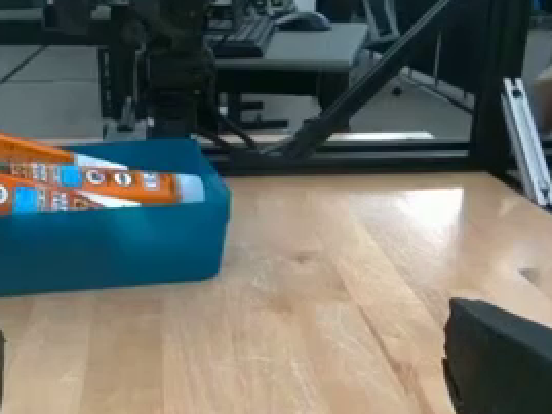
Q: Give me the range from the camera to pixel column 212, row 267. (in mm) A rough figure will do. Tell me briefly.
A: 515 mm, roughly.
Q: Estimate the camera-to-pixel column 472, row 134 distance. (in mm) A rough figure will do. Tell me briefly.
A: About 809 mm.
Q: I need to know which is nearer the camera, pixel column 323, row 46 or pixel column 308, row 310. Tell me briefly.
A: I'd say pixel column 308, row 310.
